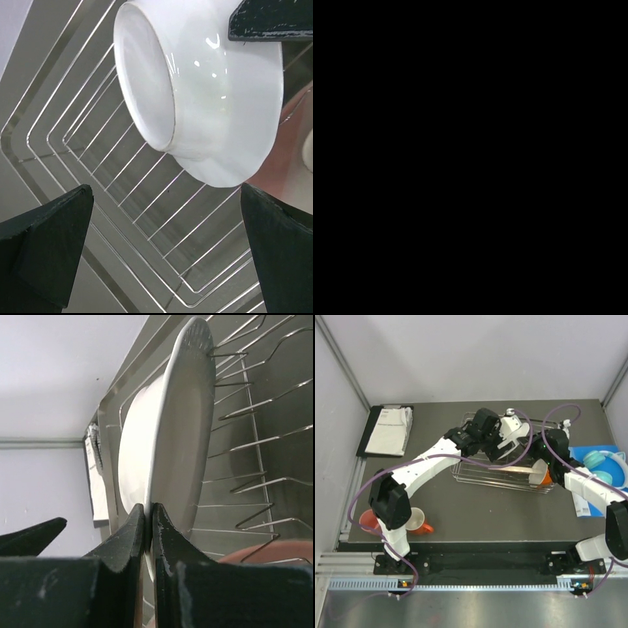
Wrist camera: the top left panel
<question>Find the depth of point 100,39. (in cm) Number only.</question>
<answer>36.6</answer>
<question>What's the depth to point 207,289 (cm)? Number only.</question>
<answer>33.1</answer>
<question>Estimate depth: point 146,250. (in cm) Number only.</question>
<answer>36.0</answer>
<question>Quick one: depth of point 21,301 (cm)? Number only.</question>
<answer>8.1</answer>
